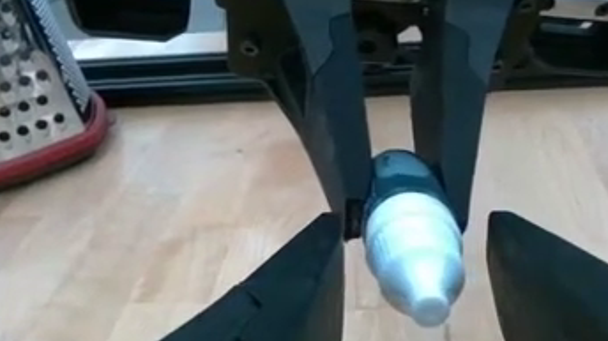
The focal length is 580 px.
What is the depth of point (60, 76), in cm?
41.8
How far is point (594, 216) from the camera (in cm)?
34.0
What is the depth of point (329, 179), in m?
0.124
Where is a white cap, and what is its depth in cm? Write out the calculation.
Pixel: (416, 257)
Edges: (368, 264), (459, 256)
Size in pixels = √((459 − 368)² + (264 − 256)²) = 91 px
Real size ≈ 1.5 cm
Depth = focal length × real size / size in pixels = 580 × 1.5 / 91 = 9.6 cm
